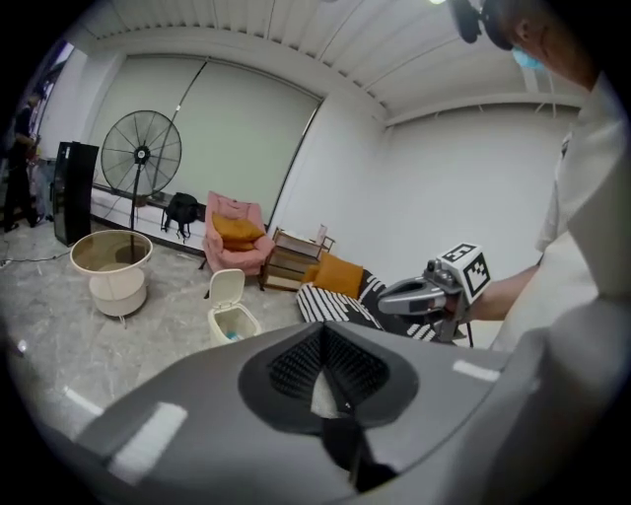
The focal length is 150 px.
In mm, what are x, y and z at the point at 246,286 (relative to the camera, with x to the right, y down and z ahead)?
(-810, 401, 1592)

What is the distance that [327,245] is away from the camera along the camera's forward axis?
1.958 metres

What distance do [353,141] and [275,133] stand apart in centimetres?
106.4

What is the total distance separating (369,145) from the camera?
1.839 metres

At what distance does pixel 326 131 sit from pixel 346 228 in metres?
1.343

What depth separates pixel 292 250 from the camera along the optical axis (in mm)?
2008

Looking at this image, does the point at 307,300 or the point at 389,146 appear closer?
the point at 307,300

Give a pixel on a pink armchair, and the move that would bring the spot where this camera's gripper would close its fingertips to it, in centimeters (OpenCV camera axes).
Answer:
(253, 258), offset (-62.1, 1.6, 125.8)

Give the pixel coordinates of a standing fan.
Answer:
[141,158]

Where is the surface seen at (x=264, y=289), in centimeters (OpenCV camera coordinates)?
(-63.0, 45.2, 169.0)

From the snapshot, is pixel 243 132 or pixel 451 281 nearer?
pixel 451 281

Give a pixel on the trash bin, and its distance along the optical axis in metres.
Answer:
(233, 316), 0.784 metres

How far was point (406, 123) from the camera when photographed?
156.8 centimetres

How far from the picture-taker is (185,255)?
1.535 metres

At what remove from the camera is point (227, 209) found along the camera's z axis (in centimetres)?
147.3

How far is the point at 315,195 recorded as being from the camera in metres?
1.838

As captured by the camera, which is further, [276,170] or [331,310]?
[276,170]

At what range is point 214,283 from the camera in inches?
24.70

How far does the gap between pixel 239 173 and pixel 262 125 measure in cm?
71.1

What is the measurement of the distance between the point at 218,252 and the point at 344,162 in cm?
184.1
